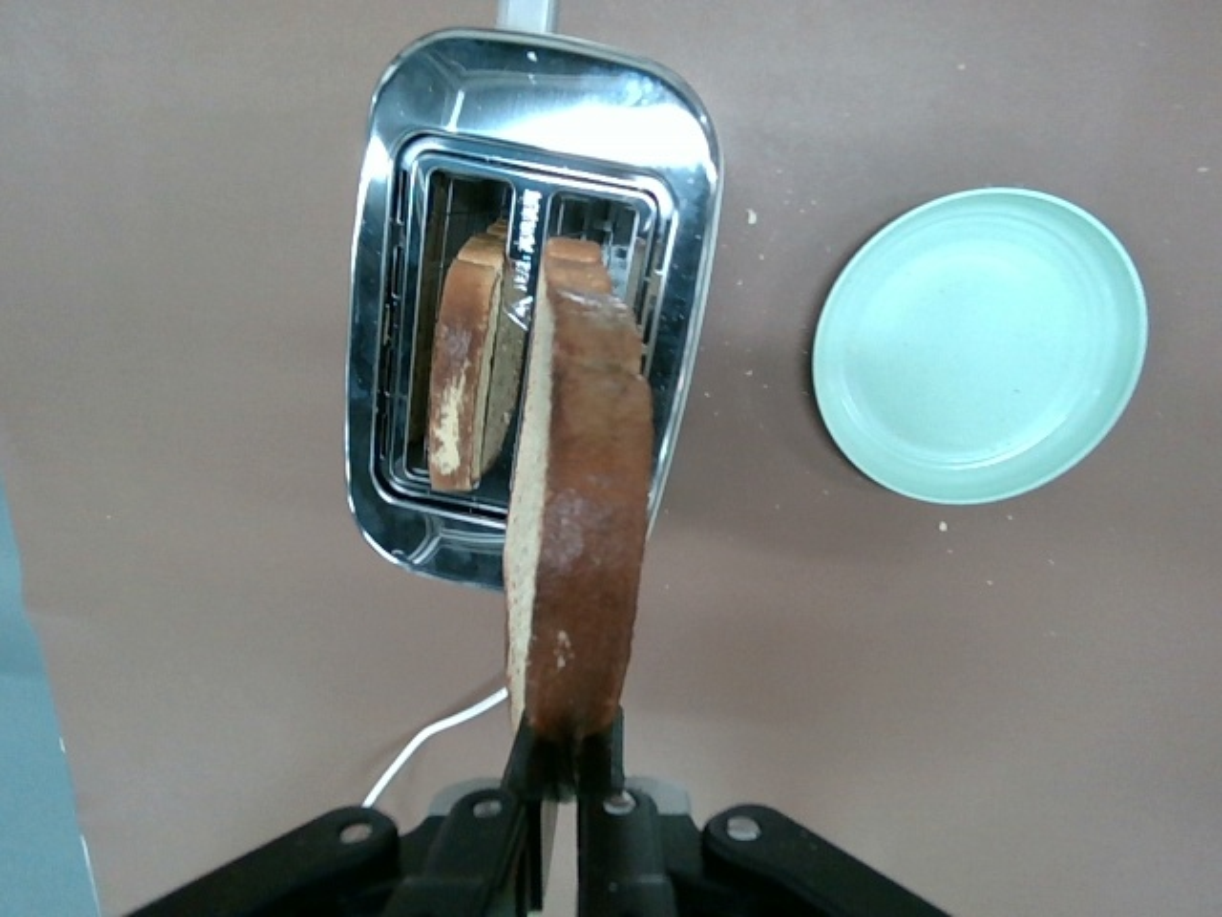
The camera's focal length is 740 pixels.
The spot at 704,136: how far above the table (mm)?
182
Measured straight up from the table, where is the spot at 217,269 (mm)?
0
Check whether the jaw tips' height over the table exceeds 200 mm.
yes
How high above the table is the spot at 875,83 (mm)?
0
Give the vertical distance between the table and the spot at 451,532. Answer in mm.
184
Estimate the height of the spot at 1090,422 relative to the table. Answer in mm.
19
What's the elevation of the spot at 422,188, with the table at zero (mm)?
184
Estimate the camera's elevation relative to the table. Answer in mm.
499
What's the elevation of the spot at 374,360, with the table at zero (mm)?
186
